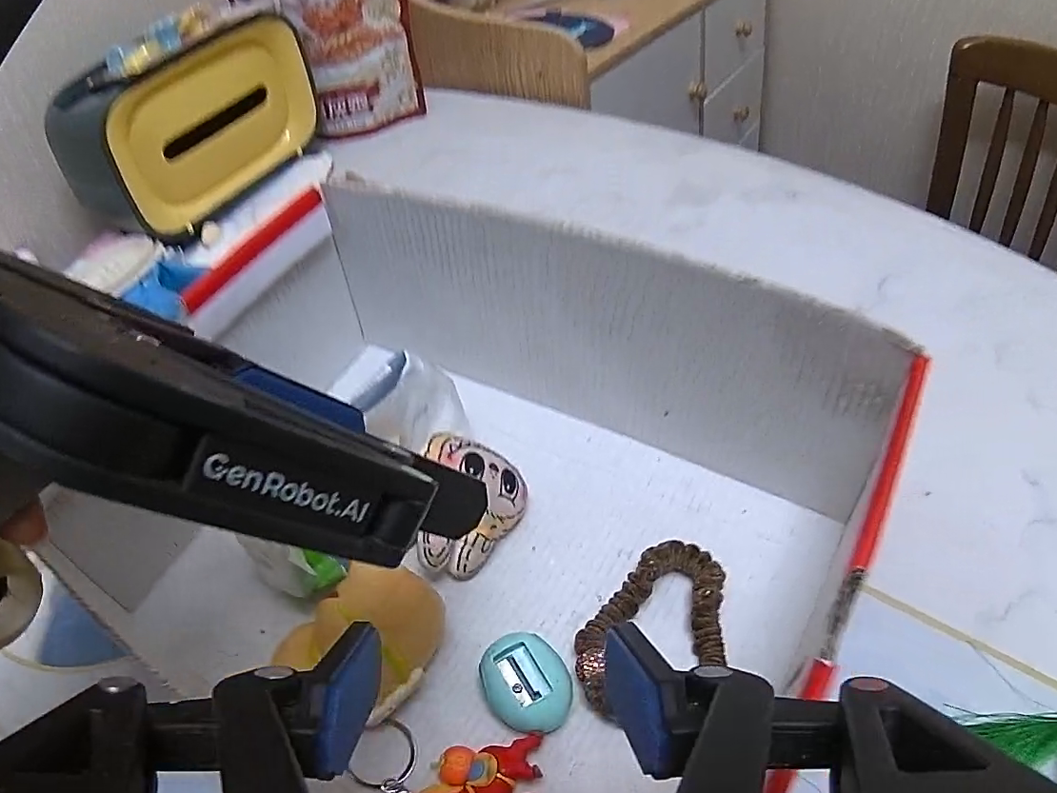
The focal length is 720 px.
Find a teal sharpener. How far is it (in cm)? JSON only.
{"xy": [528, 680], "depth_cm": 24.9}
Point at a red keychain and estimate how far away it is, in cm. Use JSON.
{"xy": [477, 791], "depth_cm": 23.1}
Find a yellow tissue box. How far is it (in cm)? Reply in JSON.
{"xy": [214, 118], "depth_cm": 45.4}
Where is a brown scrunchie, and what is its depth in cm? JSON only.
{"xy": [652, 595], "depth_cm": 28.2}
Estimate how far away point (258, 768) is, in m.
0.069
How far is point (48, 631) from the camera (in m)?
0.309
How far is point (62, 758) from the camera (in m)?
0.068
